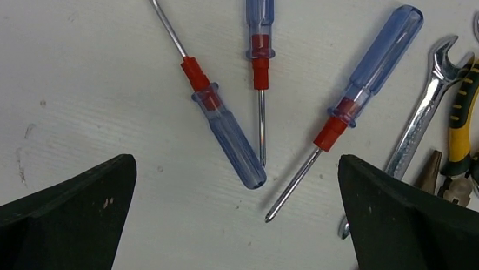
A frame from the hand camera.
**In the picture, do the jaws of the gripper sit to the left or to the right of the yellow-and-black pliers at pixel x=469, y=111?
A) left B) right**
A)

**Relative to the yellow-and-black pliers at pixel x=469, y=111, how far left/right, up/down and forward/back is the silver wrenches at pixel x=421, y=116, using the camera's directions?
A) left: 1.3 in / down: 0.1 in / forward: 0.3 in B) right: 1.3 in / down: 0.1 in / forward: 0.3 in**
A)

